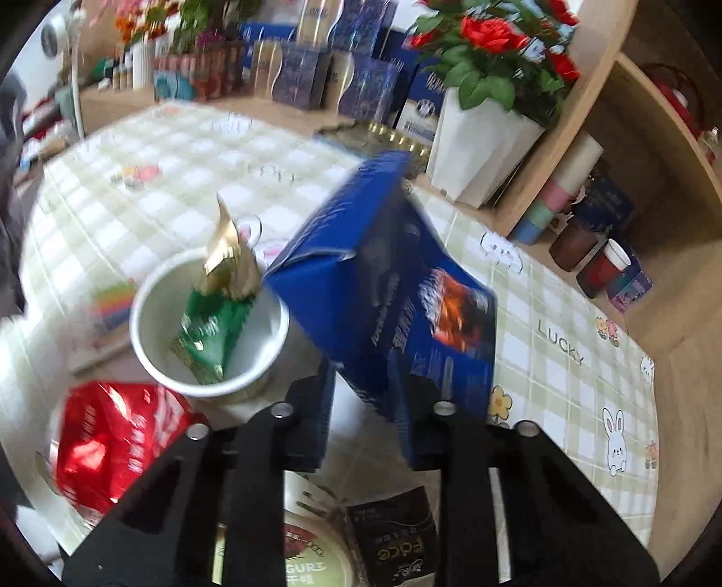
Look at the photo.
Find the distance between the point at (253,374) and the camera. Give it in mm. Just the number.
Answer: 114
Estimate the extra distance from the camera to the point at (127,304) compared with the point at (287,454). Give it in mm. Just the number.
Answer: 85
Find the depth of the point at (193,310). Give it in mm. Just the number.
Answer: 131
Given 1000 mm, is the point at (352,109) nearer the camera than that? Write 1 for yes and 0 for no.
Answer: 1
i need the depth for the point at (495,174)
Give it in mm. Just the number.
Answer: 379
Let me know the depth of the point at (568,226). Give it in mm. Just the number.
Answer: 412
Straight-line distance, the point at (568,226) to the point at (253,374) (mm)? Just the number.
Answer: 556
